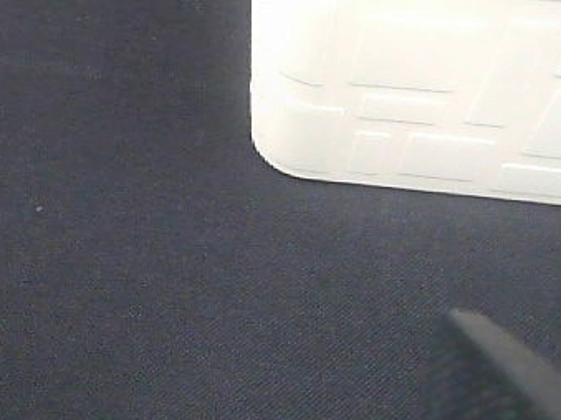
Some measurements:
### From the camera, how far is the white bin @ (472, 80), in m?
About 0.359 m from the camera.

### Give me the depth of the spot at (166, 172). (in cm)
About 43.2 cm from the camera.

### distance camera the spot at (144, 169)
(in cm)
About 43.2 cm from the camera.

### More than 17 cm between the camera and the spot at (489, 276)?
Yes.

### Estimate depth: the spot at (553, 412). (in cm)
It's about 9.2 cm away.

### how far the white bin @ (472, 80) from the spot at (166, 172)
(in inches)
That's roughly 6.4 in.

